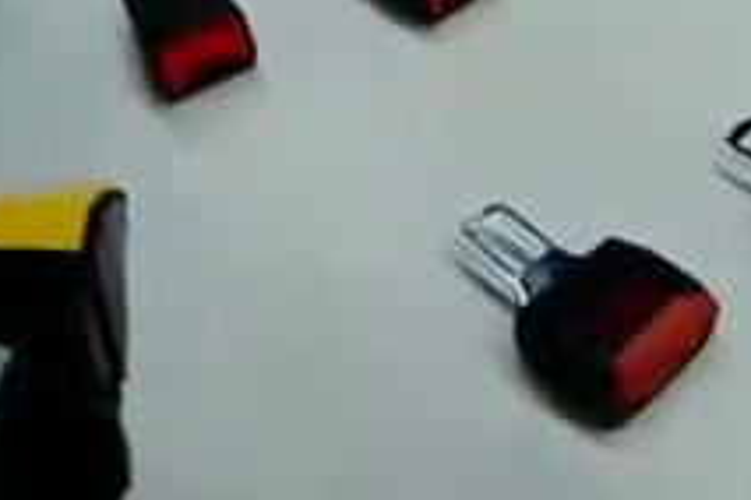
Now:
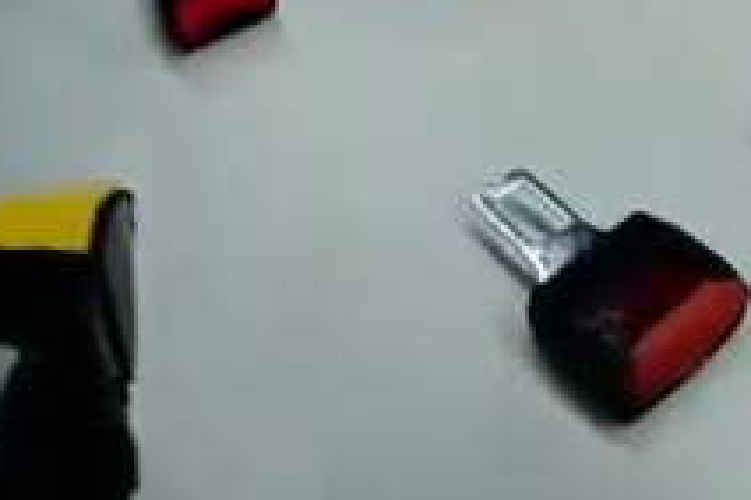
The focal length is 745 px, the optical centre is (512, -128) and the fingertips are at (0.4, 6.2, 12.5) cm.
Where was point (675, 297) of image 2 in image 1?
[650, 314]
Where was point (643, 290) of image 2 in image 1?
[620, 308]
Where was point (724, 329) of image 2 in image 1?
[696, 342]
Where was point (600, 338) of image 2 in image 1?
[583, 351]
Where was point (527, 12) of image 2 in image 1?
[494, 59]
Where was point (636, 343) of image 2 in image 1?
[617, 355]
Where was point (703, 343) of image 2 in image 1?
[678, 355]
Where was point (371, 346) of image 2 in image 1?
[366, 371]
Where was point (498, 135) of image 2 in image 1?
[474, 173]
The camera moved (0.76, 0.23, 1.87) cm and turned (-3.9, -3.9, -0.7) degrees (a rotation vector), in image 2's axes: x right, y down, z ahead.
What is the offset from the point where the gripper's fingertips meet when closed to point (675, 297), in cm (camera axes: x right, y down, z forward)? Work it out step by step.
Match in image 1: (650, 314)
Lens distortion: too large to triangulate
Estimated depth ≈ 16.7 cm
Right of the camera ≈ 4.2 cm
Down from the camera ≈ 11.0 cm
Offset = (right, down, depth) − fingertips = (4.2, 11.0, 16.7) − (0.4, 6.2, 12.5) = (3.8, 4.8, 4.2) cm
Between the fingers? no
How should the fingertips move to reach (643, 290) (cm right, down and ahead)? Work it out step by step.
Match in image 1: (620, 308)
Lens distortion: too large to triangulate
Estimated depth ≈ 17.0 cm
Right of the camera ≈ 3.4 cm
Down from the camera ≈ 10.9 cm
Offset = (right, down, depth) − fingertips = (3.4, 10.9, 17.0) − (0.4, 6.2, 12.5) = (3.0, 4.7, 4.5) cm
Between the fingers? no
